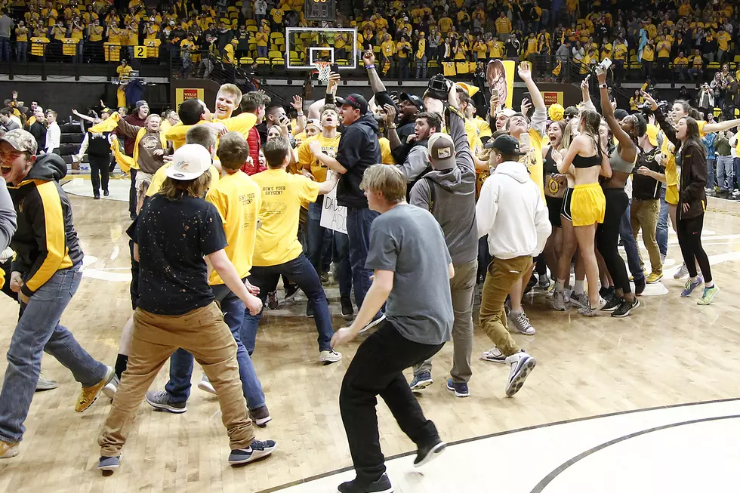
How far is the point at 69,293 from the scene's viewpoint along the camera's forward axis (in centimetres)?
404

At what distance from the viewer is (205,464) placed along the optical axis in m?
3.82

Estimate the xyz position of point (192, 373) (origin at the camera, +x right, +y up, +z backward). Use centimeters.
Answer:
(-118, -84, -507)

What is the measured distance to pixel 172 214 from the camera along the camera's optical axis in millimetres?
3449

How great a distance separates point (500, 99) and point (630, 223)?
177 centimetres

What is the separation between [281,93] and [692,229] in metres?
16.2

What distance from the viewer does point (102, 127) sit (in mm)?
12094

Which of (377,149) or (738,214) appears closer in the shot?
(377,149)

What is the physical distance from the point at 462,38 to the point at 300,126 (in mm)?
16452

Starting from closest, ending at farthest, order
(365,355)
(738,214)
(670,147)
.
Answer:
(365,355)
(670,147)
(738,214)

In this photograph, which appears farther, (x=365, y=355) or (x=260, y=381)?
(x=260, y=381)

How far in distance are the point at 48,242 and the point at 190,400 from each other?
139 centimetres

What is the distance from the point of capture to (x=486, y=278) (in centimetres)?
515

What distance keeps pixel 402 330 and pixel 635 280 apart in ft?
14.4

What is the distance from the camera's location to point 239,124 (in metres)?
5.40

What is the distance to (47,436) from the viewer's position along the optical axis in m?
4.15

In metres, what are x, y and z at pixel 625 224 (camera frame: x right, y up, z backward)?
(2.42, 0.21, -7.25)

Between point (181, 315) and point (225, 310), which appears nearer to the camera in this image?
point (181, 315)

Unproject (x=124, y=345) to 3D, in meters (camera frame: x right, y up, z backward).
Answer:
(-1.46, -0.59, -4.54)

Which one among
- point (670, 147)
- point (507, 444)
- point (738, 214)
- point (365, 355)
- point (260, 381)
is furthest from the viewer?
point (738, 214)

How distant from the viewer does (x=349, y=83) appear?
21969 millimetres

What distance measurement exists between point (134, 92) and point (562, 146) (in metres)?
15.8

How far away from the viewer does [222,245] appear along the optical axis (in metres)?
3.48
